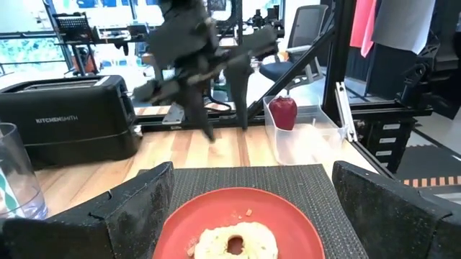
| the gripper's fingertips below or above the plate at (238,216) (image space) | above |
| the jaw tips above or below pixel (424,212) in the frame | above |
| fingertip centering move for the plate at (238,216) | 0.1 inches left, 6.9 inches down |
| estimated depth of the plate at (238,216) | 13.3 inches |
